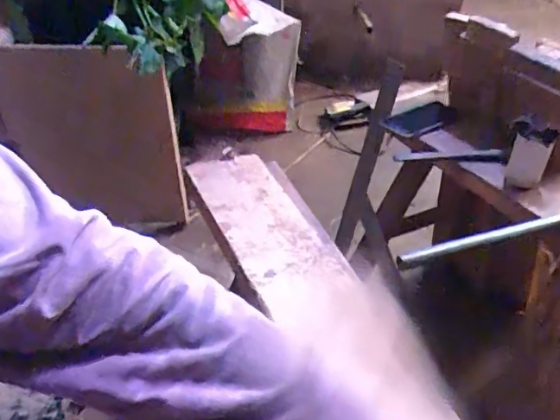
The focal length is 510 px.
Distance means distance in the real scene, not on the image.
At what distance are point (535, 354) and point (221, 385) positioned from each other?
641mm

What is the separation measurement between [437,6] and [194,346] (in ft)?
2.96

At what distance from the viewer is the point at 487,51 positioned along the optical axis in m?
0.90

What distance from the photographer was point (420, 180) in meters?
1.05

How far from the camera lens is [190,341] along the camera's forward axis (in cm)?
33.7

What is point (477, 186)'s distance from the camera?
83.0 cm

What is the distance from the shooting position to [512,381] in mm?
815

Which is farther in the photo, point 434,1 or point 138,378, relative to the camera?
point 434,1

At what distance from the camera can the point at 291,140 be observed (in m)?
1.78

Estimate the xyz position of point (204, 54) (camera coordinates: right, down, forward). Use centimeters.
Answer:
(-18.1, -37.4, 122.9)

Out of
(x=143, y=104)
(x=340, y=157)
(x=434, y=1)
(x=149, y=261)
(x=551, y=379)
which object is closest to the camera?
(x=149, y=261)

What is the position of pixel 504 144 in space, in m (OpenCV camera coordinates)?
(0.372, -0.108, 0.829)

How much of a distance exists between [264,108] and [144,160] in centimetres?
70.8

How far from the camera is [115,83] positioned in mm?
1100

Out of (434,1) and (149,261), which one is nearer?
(149,261)

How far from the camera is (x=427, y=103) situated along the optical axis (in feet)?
3.45

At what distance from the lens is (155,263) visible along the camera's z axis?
13.80 inches

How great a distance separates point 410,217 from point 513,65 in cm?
38.4

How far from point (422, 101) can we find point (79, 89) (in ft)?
2.41

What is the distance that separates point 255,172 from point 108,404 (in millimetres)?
448

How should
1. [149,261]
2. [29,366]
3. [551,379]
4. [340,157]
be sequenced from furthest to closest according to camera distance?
[340,157] → [551,379] → [149,261] → [29,366]

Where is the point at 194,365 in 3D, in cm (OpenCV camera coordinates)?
(-5.5, 10.0, 33.3)

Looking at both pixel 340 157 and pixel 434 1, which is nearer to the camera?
pixel 434 1
